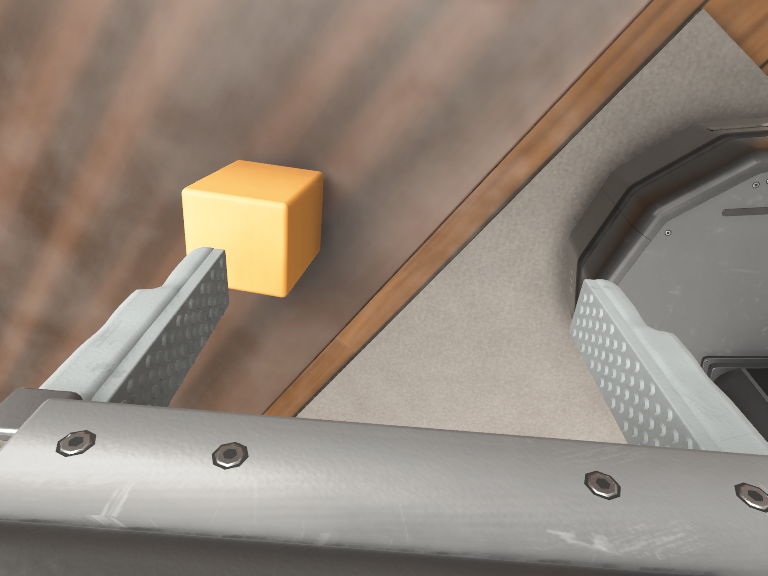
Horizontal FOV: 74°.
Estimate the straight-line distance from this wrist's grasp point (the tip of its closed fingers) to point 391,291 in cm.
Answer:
94.5

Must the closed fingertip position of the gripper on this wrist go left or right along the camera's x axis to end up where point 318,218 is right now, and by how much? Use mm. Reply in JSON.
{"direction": "left", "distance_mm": 35}

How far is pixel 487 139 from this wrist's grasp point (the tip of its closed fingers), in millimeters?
83

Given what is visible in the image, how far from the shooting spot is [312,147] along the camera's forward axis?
0.722 feet

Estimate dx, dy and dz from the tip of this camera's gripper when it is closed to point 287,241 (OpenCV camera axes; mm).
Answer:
(-41, -18, 23)

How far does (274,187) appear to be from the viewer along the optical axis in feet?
0.641

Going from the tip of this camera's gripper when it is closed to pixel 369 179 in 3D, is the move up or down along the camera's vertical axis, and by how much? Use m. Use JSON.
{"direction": "up", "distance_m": 0.048}

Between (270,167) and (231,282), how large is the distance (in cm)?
5.5

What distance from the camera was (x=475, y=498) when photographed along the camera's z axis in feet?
0.217

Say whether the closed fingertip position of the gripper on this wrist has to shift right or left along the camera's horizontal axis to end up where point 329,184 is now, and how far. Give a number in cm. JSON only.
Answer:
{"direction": "left", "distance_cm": 3.0}

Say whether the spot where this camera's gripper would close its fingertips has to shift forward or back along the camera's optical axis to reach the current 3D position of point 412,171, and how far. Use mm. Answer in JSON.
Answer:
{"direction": "forward", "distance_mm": 54}

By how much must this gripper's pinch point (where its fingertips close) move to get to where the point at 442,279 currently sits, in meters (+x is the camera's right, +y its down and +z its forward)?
(0.115, -0.019, 0.898)

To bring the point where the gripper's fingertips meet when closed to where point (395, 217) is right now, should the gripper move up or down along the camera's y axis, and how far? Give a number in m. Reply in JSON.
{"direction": "up", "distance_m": 0.032}

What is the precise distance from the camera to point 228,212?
18.4 cm

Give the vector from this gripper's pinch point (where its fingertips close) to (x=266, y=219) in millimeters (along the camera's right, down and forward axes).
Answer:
(-48, -25, 19)

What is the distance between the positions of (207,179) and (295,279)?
0.166ft

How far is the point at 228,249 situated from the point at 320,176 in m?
0.053

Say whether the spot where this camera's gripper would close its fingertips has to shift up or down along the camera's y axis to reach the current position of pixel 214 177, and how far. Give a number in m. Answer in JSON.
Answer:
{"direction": "up", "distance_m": 0.044}

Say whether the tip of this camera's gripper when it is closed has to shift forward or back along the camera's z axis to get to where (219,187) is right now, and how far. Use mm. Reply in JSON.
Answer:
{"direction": "forward", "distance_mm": 25}

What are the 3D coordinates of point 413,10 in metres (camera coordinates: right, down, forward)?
(0.011, -0.103, 0.191)
